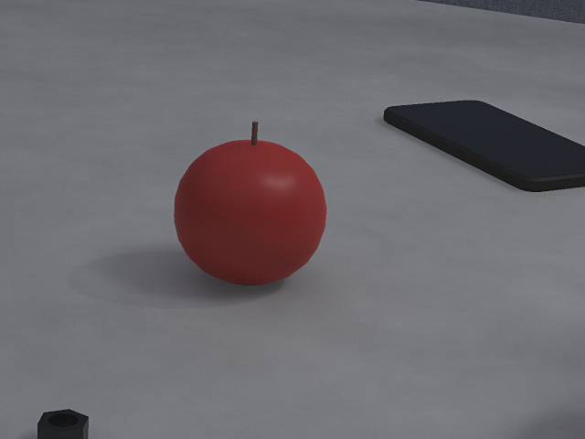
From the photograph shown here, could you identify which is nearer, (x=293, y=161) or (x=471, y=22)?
(x=293, y=161)

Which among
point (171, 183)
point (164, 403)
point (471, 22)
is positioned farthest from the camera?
point (471, 22)

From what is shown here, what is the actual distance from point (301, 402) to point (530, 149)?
0.36 metres

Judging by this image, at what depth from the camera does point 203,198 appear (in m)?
0.69

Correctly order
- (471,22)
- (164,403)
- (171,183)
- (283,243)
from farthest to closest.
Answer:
(471,22) → (171,183) → (283,243) → (164,403)

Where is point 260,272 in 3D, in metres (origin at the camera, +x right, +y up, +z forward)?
(-0.014, -0.023, 0.700)

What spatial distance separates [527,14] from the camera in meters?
3.67

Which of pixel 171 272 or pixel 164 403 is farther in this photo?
pixel 171 272

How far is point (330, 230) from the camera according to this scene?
801mm

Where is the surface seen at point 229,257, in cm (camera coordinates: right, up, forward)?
(-2.7, -1.6, 69.5)

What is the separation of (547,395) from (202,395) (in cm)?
13.4

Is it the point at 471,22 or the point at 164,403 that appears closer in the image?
the point at 164,403

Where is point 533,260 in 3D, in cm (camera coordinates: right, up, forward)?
(11.5, -1.9, 77.7)

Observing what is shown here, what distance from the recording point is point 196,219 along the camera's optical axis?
696 mm

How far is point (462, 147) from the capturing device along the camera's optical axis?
927mm

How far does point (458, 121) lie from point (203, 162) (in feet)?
1.02

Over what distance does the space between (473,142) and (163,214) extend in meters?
0.22

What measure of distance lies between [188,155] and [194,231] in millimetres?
211

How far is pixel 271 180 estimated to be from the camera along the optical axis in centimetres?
69.2

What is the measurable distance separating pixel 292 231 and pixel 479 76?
0.47 metres

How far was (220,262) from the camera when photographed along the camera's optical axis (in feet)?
2.29

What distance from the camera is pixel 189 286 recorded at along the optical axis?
71.6cm

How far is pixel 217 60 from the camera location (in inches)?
44.28
